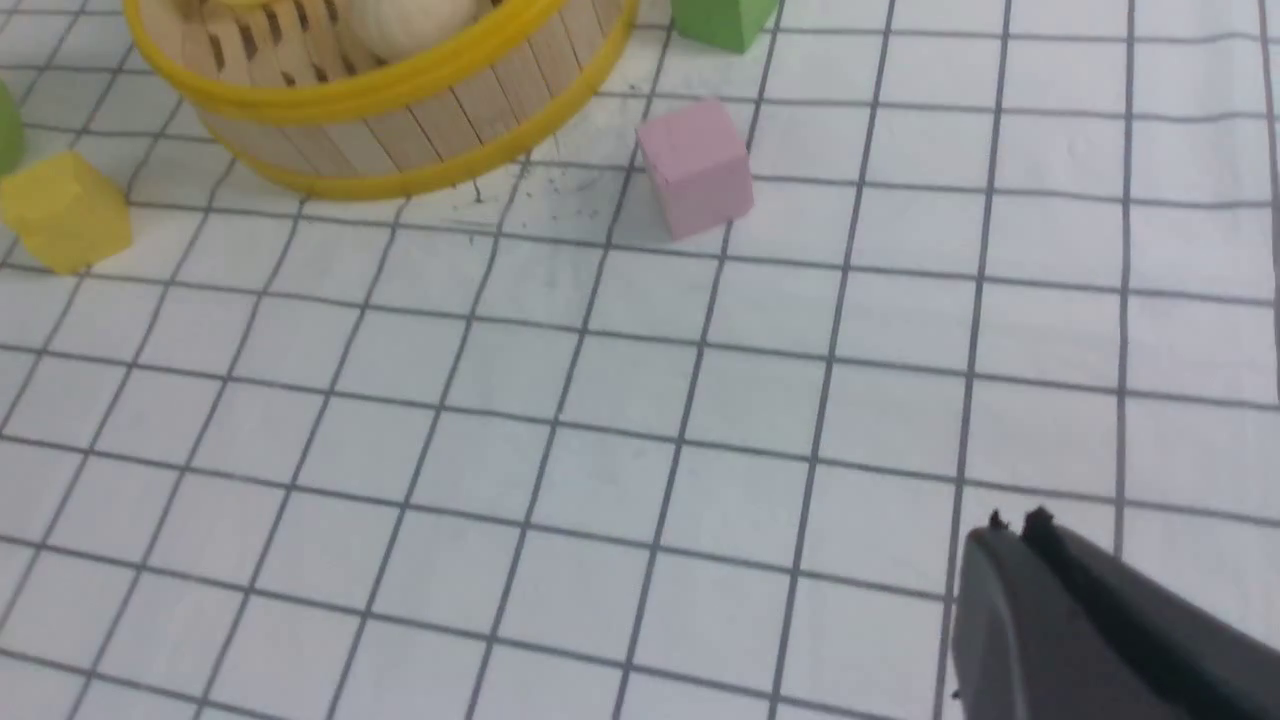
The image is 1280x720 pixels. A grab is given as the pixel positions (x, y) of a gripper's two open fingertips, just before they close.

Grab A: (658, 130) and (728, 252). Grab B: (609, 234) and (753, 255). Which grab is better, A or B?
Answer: A

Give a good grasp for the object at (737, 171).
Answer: [[633, 210], [768, 162]]

